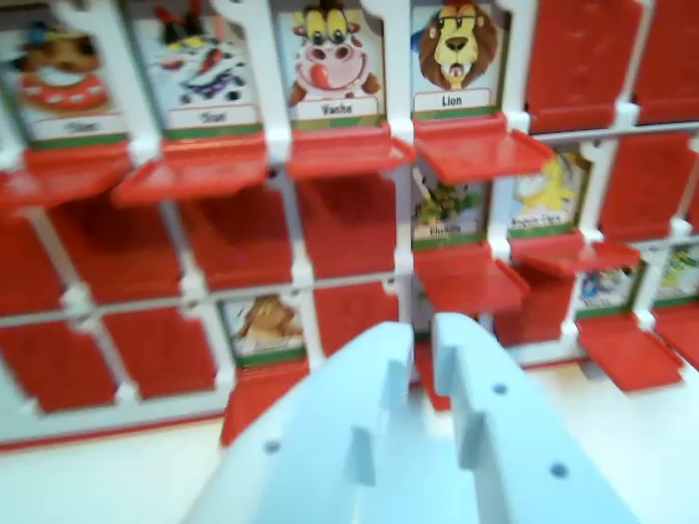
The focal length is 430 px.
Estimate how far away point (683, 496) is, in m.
0.172
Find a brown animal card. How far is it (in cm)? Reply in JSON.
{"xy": [263, 325], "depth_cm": 14.6}
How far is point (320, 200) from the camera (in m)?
0.119
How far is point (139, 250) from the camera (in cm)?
11.7
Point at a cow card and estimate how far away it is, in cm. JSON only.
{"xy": [334, 62], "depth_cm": 10.5}
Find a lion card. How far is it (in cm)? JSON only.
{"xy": [456, 56], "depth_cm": 10.8}
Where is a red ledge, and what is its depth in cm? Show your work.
Position in the image: (471, 280)
Edges: (424, 287), (518, 274)
Span in the image = sqrt((518 - 424)**2 + (287 - 274)**2) = 95 px
True span ~ 2.7 cm
Distance from the camera = focal length * true span / span in the image = 430 * 2.7 / 95 = 12.2 cm
